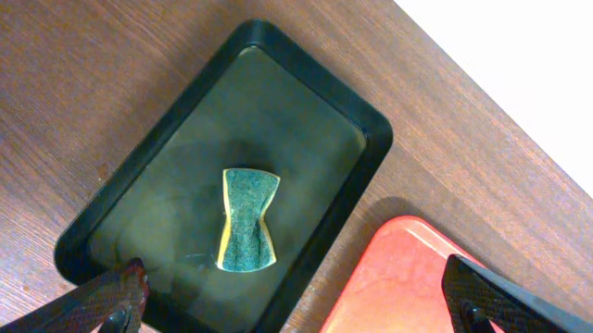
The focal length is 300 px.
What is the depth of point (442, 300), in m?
0.356
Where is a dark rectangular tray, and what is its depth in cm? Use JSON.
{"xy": [266, 115], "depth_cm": 31.6}
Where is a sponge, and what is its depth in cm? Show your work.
Position in the image: (250, 185)
Endpoints: (245, 272), (253, 169)
Span in the image = √((253 − 245)² + (272 − 169)²) = 103 px
True span ≈ 9.3 cm
Depth = focal length × true span / span in the image = 300 × 9.3 / 103 = 27.1 cm
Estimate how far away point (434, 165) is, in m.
0.374
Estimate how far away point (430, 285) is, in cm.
35.3
